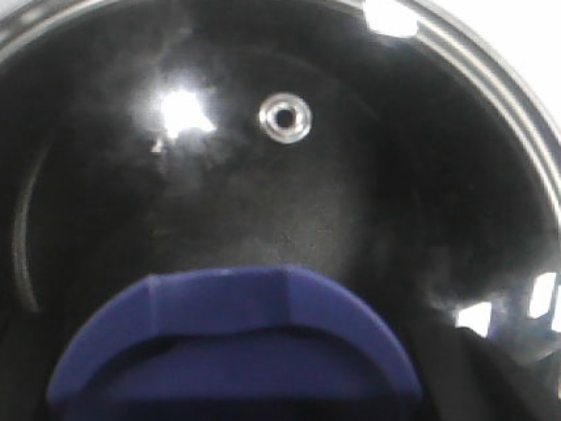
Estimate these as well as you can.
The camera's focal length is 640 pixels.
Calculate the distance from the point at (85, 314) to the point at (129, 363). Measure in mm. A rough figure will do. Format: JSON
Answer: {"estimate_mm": 143}
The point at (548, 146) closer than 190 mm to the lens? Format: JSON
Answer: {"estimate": true}
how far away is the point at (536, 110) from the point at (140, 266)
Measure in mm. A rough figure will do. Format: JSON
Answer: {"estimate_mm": 139}
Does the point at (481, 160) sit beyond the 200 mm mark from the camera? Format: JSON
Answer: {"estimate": false}
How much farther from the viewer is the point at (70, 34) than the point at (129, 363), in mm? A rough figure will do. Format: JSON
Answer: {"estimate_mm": 51}
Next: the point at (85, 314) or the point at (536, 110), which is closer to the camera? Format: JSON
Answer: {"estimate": "point at (536, 110)"}
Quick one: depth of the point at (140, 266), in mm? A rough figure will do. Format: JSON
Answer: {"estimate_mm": 227}
